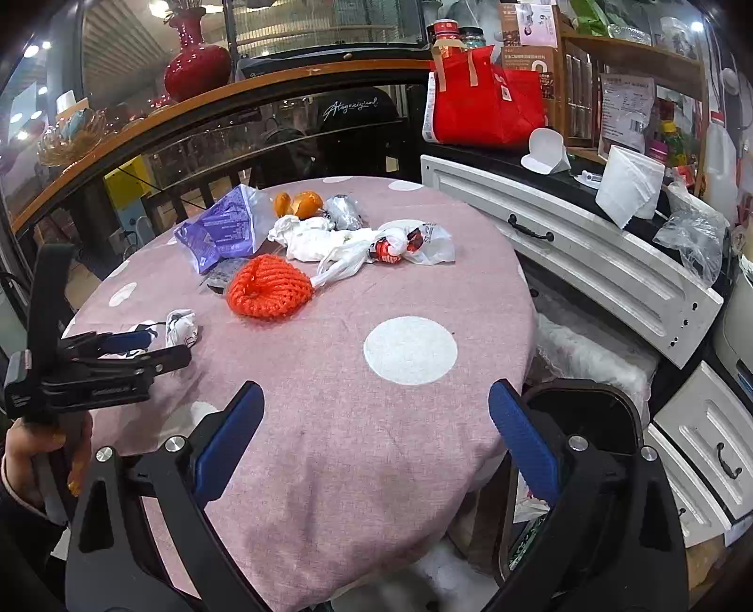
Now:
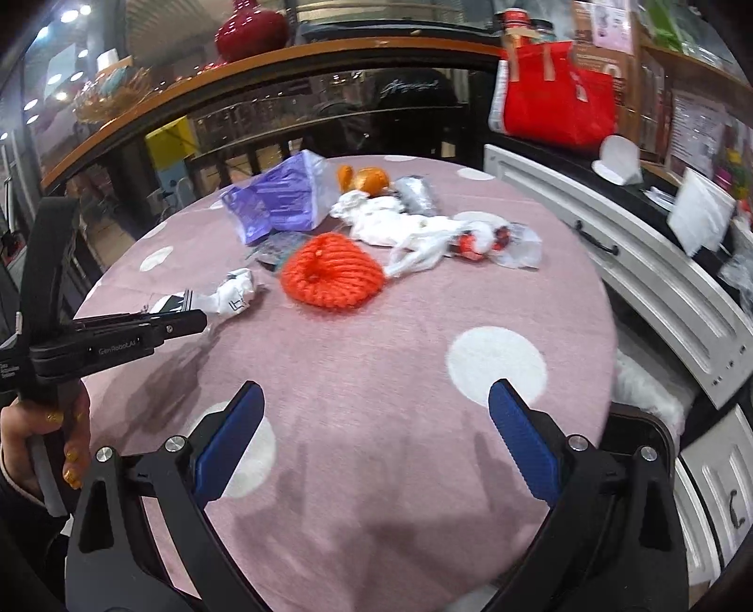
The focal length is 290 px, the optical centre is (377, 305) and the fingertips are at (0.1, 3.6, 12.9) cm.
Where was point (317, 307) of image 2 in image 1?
[257, 318]
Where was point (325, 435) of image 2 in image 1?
[266, 420]
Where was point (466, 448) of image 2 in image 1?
[383, 418]
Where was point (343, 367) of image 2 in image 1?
[279, 364]
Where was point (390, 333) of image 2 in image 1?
[317, 333]
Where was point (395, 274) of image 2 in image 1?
[321, 283]
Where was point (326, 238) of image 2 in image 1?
[261, 260]
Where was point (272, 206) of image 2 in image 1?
[218, 237]
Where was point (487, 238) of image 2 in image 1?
[401, 242]
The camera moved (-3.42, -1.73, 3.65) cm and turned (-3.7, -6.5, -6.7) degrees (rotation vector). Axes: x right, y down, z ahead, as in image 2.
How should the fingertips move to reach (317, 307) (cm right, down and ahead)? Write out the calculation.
Match in image 1: (257, 318)
Lens distortion: too large to triangulate
Estimated depth ≈ 24.0 cm
Right of the camera = (x − centre x) × depth ÷ focal length = (317 − 377) × 24.0 ÷ 290 = -5.0 cm
Down from the camera = (y − centre y) × depth ÷ focal length = (307 − 305) × 24.0 ÷ 290 = 0.2 cm
From the fingertips = (right, down, depth) − fingertips = (-5.0, 0.2, 24.0) − (0.1, 3.6, 12.9) = (-5.1, -3.4, 11.1) cm
Would the fingertips close on that exact spot? no
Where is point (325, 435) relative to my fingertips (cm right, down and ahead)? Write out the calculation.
Match in image 1: (266, 420)
Lens distortion: significant, but it mostly cancels in the depth
With the camera's turn undone = (266, 420) rotated by (3.7, 6.5, 6.7) degrees = (293, 384)
Parallax in y = 384 − 435 = -51 px
Pixels from centre = 384 − 305 = 79 px
Depth = (focal length × move down − pixels from centre × move ahead) ÷ parallax = (290 × (-1.73) − 79 × 3.65) ÷ (-51) = (-501.7 − 288.35) ÷ (-51) = -790.05 ÷ (-51) = 15.5 cm
Right of the camera ≈ -3.0 cm
Down from the camera ≈ 7.6 cm
From the fingertips = (right, down, depth) − fingertips = (-3.0, 7.6, 15.5) − (0.1, 3.6, 12.9) = (-3.1, 4.0, 2.6) cm
Would the fingertips close on that exact spot? no
